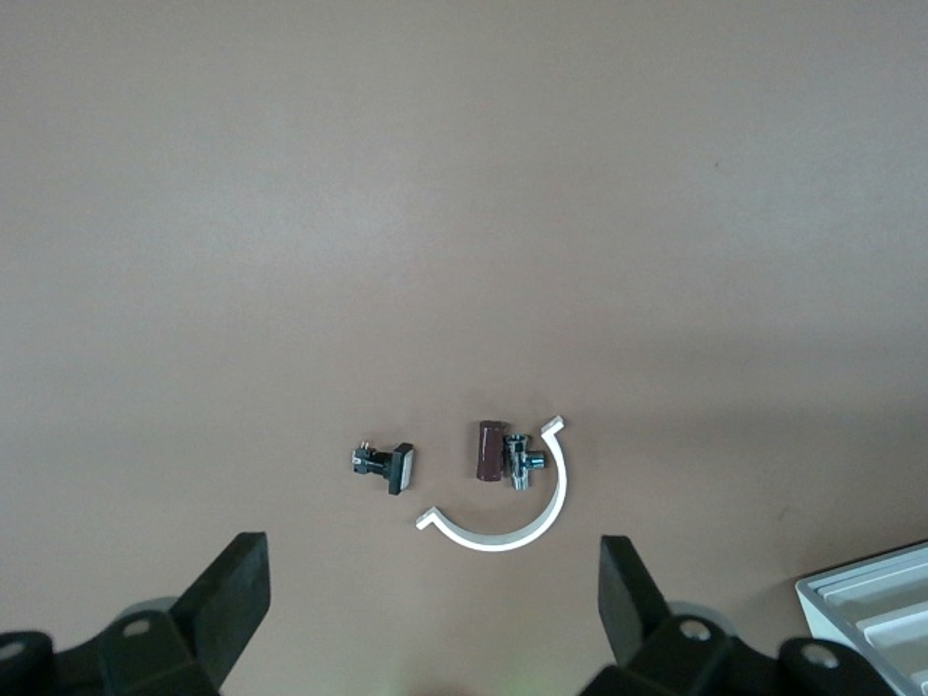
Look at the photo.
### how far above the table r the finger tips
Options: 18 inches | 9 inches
18 inches

